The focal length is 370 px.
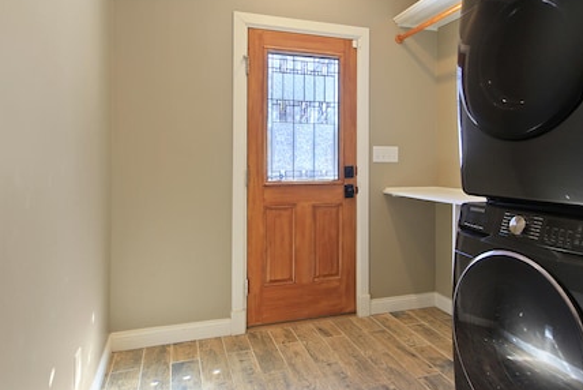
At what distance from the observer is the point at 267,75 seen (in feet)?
8.44

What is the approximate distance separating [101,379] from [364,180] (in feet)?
6.50

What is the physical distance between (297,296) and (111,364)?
3.87ft

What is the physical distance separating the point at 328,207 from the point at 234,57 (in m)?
1.24

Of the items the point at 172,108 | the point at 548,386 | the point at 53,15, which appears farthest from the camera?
the point at 172,108

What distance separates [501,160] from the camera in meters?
1.19

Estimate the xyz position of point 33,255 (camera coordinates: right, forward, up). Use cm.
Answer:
(-74, 116, -17)

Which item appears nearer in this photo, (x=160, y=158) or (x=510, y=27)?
(x=510, y=27)

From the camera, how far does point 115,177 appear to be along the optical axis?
2.39m

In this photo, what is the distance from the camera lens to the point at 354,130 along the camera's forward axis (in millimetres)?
2760

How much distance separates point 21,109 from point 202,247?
163 centimetres

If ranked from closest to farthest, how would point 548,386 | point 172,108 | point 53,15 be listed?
point 548,386 → point 53,15 → point 172,108

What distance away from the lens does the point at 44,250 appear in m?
1.24

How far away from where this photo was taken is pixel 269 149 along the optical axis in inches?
104

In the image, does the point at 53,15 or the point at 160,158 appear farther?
the point at 160,158

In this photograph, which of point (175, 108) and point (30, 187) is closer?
point (30, 187)

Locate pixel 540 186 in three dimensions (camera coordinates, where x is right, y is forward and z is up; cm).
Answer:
(73, 105, 3)

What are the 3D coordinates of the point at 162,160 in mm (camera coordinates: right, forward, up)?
(-815, 2458, 234)

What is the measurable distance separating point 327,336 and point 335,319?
0.86 ft

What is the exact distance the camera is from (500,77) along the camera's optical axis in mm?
1145

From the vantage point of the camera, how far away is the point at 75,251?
1597mm

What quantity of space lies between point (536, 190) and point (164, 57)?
2217 mm

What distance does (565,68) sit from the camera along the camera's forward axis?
3.04ft
